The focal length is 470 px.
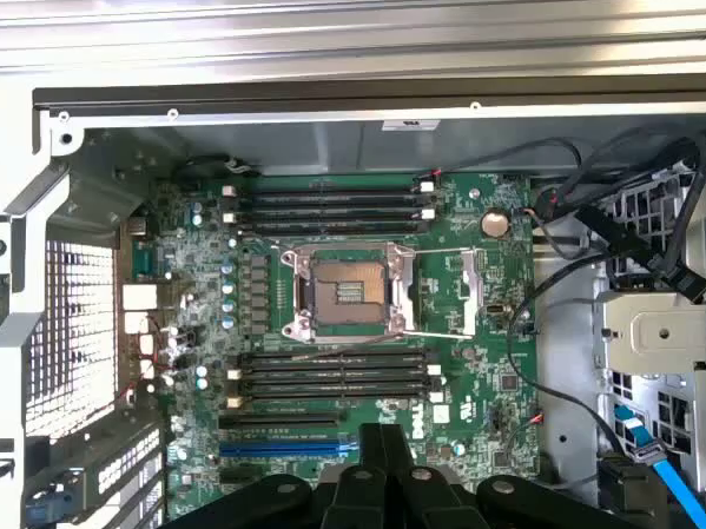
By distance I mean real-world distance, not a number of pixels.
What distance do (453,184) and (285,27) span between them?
18.9cm

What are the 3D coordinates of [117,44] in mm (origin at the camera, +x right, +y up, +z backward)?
(-197, 184, -380)

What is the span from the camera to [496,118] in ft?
0.773

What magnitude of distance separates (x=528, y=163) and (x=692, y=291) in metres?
0.129

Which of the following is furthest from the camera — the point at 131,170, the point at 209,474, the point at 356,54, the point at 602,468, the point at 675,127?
the point at 356,54

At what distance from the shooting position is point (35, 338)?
0.234 m

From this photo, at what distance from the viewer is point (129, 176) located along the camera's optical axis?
0.286m

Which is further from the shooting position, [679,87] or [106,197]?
[106,197]

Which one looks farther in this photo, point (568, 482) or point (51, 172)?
point (568, 482)

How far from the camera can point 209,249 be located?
0.360 m

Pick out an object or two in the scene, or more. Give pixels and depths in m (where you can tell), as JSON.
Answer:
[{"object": "green motherboard", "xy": [464, 271]}, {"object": "CPU socket", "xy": [347, 289], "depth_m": 0.358}]

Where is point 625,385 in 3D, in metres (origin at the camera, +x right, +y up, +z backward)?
(0.204, -0.091, -0.349)

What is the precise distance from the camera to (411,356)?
356mm

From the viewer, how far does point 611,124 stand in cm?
23.9

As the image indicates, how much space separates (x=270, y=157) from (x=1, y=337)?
0.622 feet

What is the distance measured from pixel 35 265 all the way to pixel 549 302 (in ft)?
1.134

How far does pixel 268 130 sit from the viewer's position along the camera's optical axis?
25.9 cm

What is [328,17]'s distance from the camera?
1.244 feet
